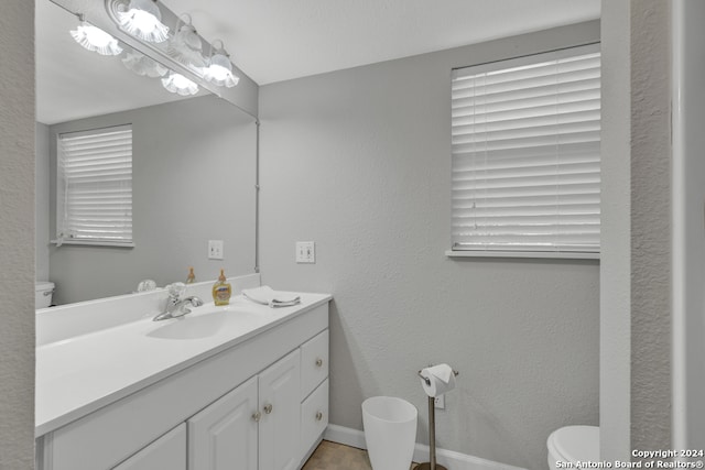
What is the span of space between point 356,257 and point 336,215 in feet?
0.88

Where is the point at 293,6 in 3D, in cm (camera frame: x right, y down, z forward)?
(-25, -98, 148)

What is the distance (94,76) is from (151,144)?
33 cm

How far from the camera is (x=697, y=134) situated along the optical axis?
43 cm

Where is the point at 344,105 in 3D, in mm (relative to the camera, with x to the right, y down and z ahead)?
(-48, -750, 1990)

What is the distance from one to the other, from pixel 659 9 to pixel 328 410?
2120 millimetres

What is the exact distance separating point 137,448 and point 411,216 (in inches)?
57.2

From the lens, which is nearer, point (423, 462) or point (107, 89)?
point (107, 89)

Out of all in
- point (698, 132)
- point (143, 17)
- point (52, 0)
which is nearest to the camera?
point (698, 132)

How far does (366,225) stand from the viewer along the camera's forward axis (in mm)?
1943

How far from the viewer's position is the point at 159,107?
5.28ft

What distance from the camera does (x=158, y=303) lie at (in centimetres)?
155

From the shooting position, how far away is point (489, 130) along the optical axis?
1.74m

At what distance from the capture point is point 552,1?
144 cm

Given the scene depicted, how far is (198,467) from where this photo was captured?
105 cm

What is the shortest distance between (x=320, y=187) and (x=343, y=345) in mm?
931

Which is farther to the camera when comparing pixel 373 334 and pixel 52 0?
pixel 373 334

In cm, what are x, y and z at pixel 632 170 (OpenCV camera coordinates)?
(41, -10, 50)

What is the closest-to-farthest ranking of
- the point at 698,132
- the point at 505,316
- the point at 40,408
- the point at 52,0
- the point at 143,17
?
the point at 698,132
the point at 40,408
the point at 52,0
the point at 143,17
the point at 505,316

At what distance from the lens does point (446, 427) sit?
1.79 metres

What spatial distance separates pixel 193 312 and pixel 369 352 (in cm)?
95

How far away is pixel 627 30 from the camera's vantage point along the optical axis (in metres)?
0.52

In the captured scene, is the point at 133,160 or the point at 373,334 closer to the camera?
the point at 133,160
